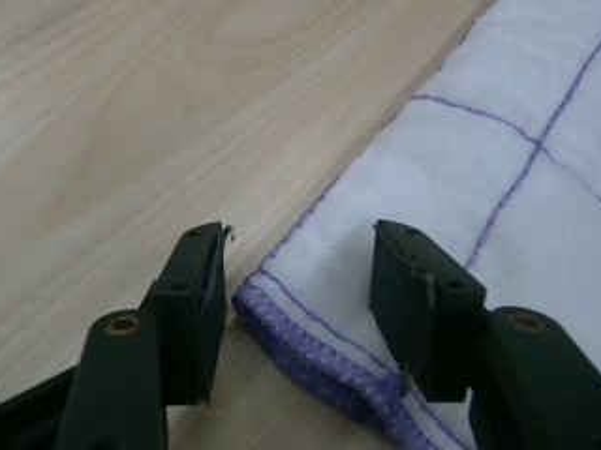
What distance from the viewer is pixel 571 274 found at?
130 millimetres

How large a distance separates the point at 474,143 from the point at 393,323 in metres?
0.084

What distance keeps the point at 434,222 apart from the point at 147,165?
0.087m

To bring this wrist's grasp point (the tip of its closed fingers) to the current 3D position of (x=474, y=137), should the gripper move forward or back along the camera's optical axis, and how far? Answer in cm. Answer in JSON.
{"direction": "forward", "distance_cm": 2.9}

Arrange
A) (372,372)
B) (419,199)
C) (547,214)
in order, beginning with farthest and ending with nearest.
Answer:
(547,214) → (419,199) → (372,372)

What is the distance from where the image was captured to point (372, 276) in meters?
0.097

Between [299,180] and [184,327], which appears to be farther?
[299,180]

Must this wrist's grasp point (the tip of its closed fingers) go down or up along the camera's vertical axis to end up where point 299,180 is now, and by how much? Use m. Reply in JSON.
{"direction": "up", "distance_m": 0.022}

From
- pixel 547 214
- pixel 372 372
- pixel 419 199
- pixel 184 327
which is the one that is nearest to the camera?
pixel 184 327

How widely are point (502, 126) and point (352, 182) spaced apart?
2.39 inches

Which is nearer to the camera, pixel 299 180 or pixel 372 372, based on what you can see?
pixel 372 372

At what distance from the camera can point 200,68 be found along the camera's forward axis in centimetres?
14.4

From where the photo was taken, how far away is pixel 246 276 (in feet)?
0.363

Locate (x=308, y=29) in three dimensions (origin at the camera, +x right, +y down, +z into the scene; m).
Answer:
(0.003, -0.076, 0.159)

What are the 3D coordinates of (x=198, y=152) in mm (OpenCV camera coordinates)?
(-33, -23, 129)

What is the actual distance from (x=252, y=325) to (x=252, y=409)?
0.068 ft

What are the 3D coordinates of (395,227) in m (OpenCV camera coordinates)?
(0.021, 0.001, 0.095)

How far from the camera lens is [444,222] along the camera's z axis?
113mm

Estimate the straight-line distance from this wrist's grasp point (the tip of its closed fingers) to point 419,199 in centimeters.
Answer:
3.5

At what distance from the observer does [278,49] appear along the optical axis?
0.152 meters

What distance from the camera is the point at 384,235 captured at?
0.301 ft

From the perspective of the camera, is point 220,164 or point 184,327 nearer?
point 184,327

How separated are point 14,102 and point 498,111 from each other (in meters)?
0.167

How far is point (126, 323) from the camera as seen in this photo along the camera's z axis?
0.065m

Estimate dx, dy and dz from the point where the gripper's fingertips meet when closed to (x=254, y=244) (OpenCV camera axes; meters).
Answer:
(-0.014, -0.002, 0.005)

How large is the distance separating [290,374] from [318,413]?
0.47 inches

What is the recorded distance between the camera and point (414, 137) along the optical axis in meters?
0.140
